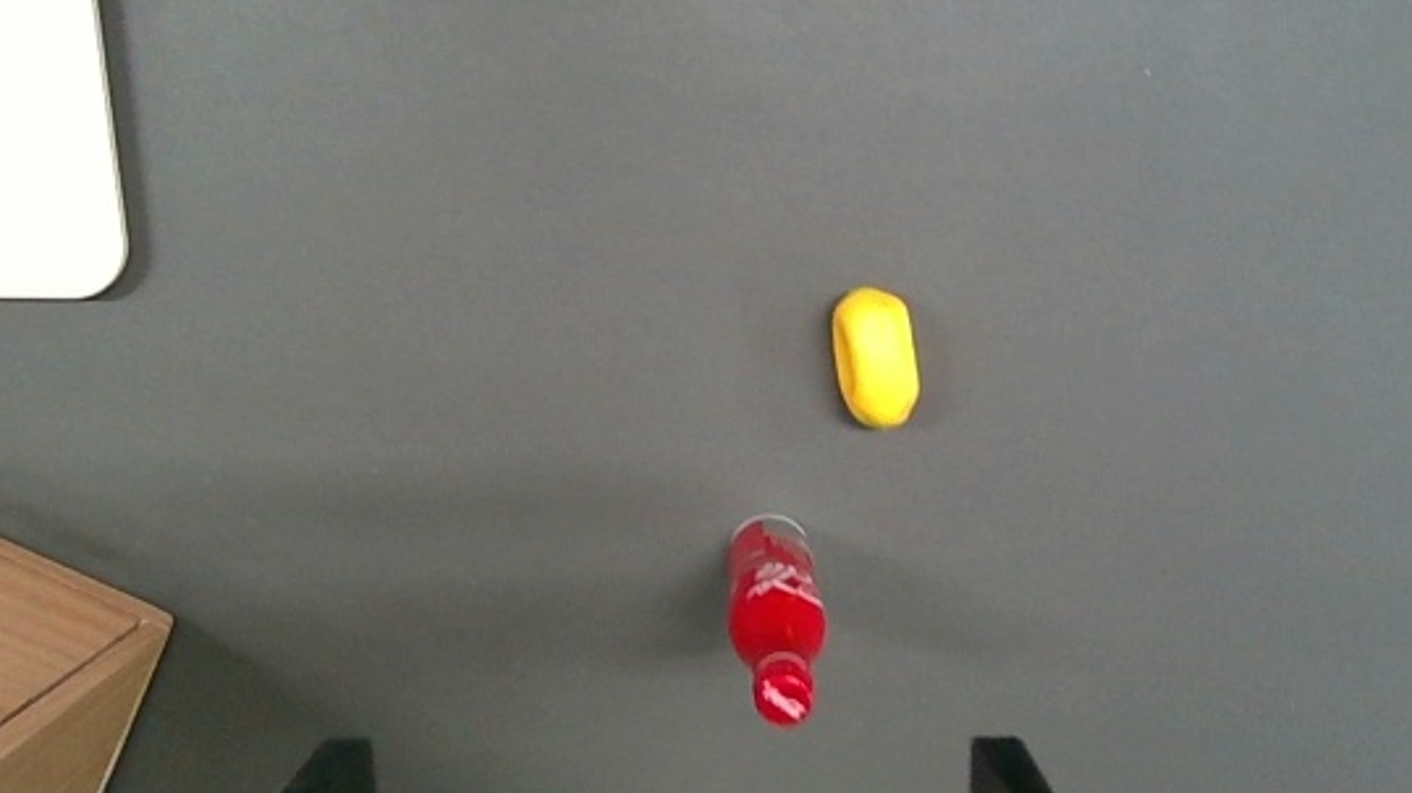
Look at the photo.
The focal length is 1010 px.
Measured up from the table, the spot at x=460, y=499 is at 0.0cm.
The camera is 60.8cm above the table.
